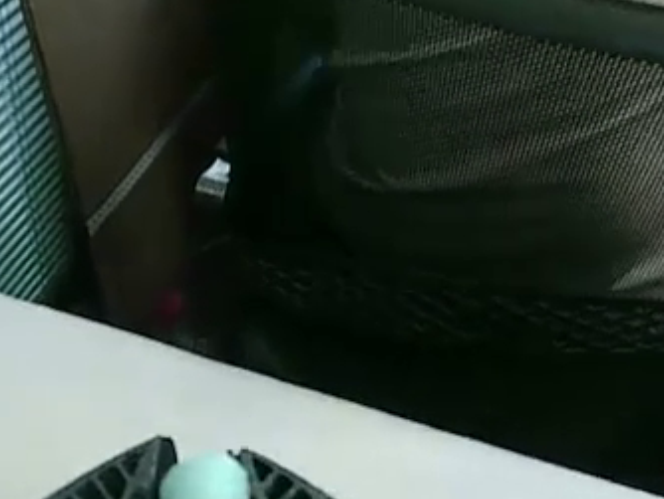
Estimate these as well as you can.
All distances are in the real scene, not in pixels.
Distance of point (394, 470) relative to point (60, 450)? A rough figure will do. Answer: 162 mm.
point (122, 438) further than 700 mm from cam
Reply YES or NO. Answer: NO.
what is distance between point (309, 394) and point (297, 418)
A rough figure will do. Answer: 17 mm.
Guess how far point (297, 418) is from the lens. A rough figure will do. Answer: 446 mm.
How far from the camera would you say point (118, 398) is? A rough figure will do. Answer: 441 mm.
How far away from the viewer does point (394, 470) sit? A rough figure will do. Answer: 432 mm.
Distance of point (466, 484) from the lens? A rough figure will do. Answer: 431 mm.
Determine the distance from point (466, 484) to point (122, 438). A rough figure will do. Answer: 167 mm.
